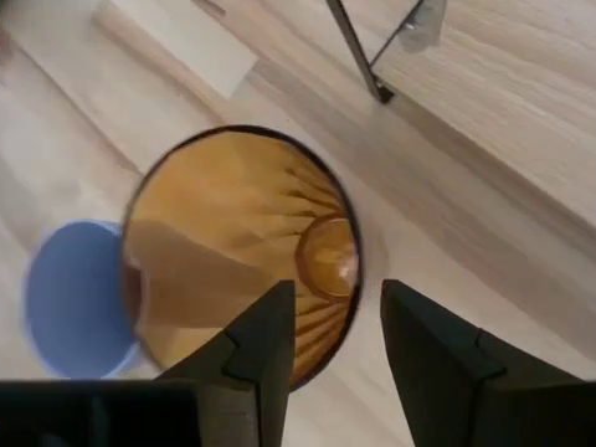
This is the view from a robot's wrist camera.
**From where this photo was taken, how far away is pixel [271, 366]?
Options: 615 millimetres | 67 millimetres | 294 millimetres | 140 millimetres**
67 millimetres

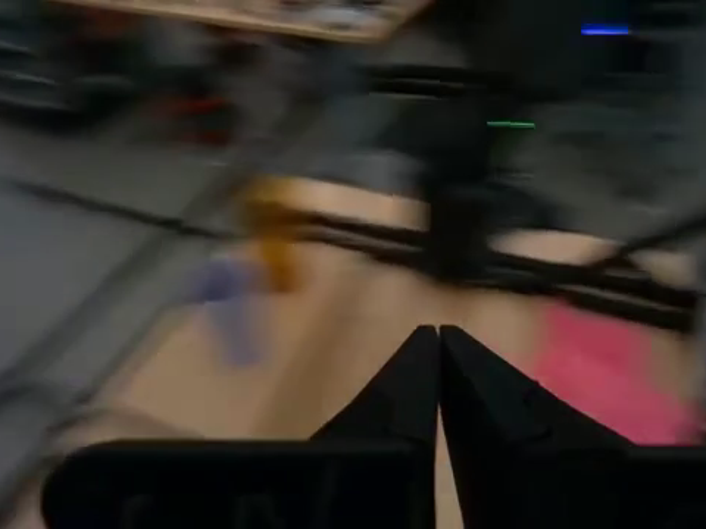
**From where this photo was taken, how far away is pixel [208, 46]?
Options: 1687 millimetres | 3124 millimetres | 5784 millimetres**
3124 millimetres

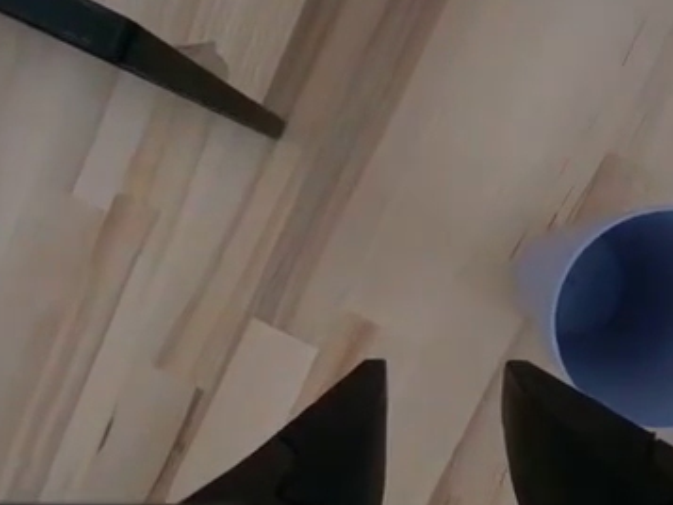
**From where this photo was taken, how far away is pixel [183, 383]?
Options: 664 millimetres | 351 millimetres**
351 millimetres

